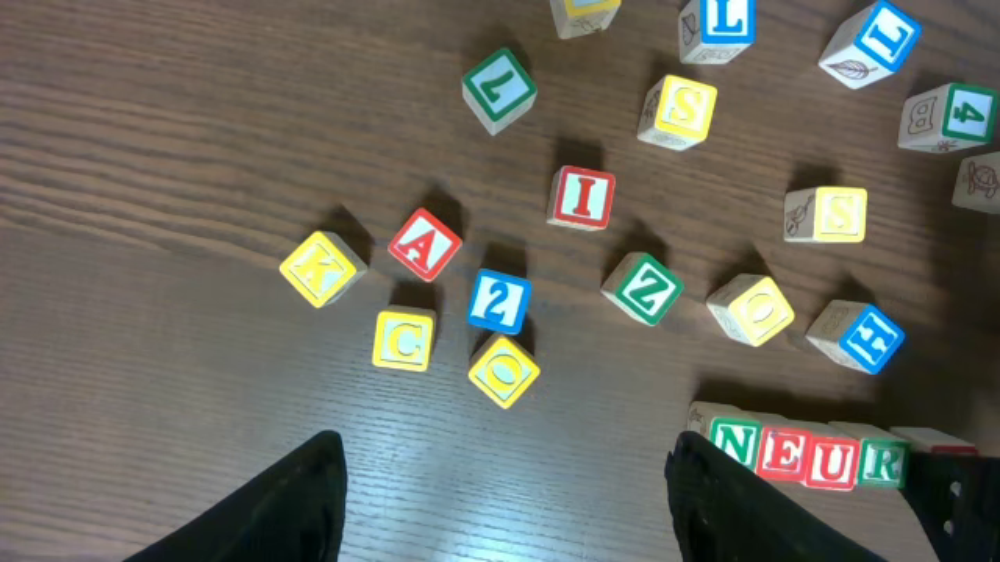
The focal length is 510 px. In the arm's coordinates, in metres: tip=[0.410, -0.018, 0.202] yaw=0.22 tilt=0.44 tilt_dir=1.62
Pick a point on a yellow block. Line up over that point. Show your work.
Yellow block: at (505, 372)
Going straight down, the gripper lands at: (474, 328)
Error right in the image ≈ 0.016 m
Error up in the image ≈ -0.020 m
Image right, in the arm's axes = (cos(yaw), sin(yaw)) = (cos(0.22), sin(0.22)) = (0.976, 0.218)
Image up, in the arm's axes = (-sin(yaw), cos(yaw)) = (-0.218, 0.976)
Move = error right * image right + error up * image up = 0.016 * (0.976, 0.218) + (-0.020) * (-0.218, 0.976) = (0.020, -0.016) m
New position = tip + move = (0.410, -0.018) + (0.020, -0.016) = (0.430, -0.034) m
Distance to move = sqrt(0.020^2 + (-0.016)^2) = 0.026 m
Lined up before the move (within 0.02 m)? 0.026 >= 0.02, so no
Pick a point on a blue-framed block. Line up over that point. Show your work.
Blue-framed block: at (491, 322)
Going straight down, the gripper lands at: (474, 328)
Error right in the image ≈ 0.008 m
Error up in the image ≈ 0.007 m
Image right, in the arm's axes = (cos(yaw), sin(yaw)) = (cos(0.22), sin(0.22)) = (0.976, 0.218)
Image up, in the arm's axes = (-sin(yaw), cos(yaw)) = (-0.218, 0.976)
Move = error right * image right + error up * image up = 0.008 * (0.976, 0.218) + 0.007 * (-0.218, 0.976) = (0.006, 0.009) m
New position = tip + move = (0.410, -0.018) + (0.006, 0.009) = (0.416, -0.009) m
Distance to move = sqrt(0.006^2 + 0.009^2) = 0.011 m
Lined up before the move (within 0.02 m)? 0.011 < 0.02, so yes
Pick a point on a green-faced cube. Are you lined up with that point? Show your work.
Green-faced cube: at (497, 86)
Going straight down, the gripper lands at: (474, 328)
Error right in the image ≈ 0.010 m
Error up in the image ≈ 0.132 m
Image right, in the arm's axes = (cos(yaw), sin(yaw)) = (cos(0.22), sin(0.22)) = (0.976, 0.218)
Image up, in the arm's axes = (-sin(yaw), cos(yaw)) = (-0.218, 0.976)
Move = error right * image right + error up * image up = 0.010 * (0.976, 0.218) + 0.132 * (-0.218, 0.976) = (-0.019, 0.131) m
New position = tip + move = (0.410, -0.018) + (-0.019, 0.131) = (0.391, 0.113) m
Distance to move = sqrt((-0.019)^2 + 0.131^2) = 0.132 m
Lined up (within 0.02 m)? 0.132 >= 0.02, so no
